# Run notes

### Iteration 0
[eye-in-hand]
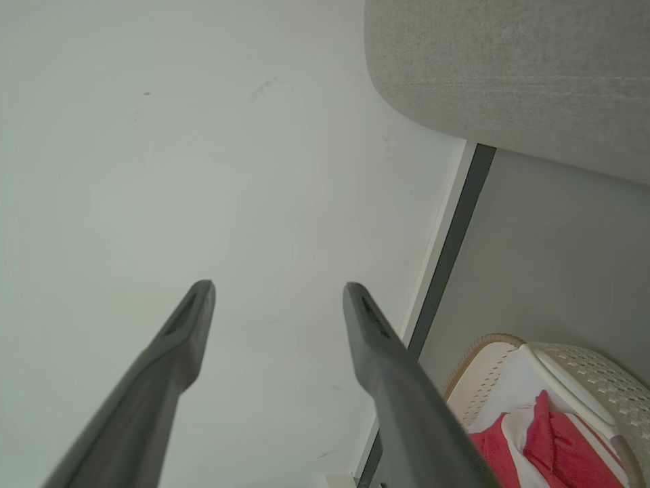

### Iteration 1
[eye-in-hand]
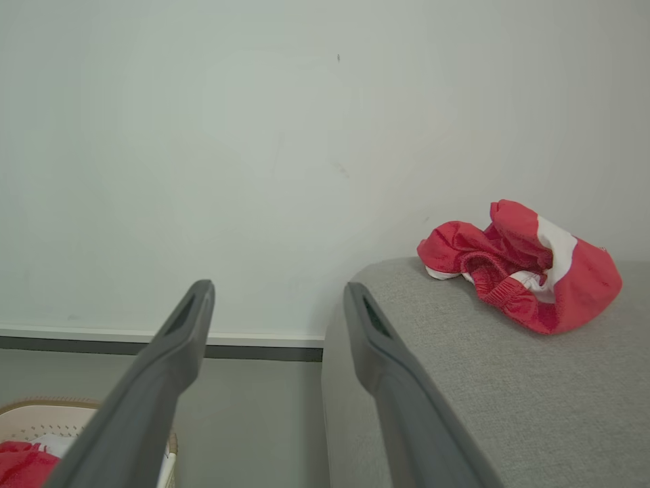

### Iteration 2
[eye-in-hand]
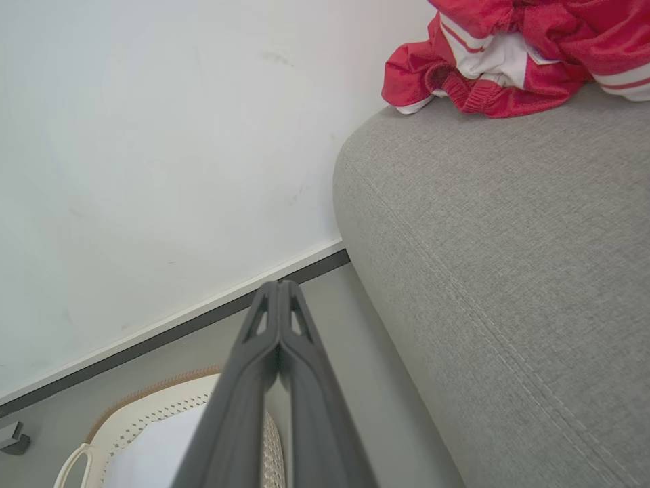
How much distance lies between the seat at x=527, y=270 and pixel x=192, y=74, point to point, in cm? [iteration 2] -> Best guess: 50.6 centimetres.
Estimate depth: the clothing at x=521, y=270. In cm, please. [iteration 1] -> 35.4 centimetres or so.
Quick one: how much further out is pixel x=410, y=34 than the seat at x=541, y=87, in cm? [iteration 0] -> About 9.3 centimetres further away.
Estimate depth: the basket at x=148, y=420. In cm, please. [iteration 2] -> Roughly 50.2 centimetres from the viewpoint.
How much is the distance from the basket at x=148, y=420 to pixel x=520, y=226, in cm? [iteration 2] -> Straight line: 59.2 centimetres.
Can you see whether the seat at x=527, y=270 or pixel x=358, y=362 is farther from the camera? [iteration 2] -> I think pixel x=358, y=362.
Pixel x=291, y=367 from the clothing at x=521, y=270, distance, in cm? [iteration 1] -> approx 52.1 centimetres
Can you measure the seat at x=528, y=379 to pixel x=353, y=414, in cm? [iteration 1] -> approx 15.9 centimetres
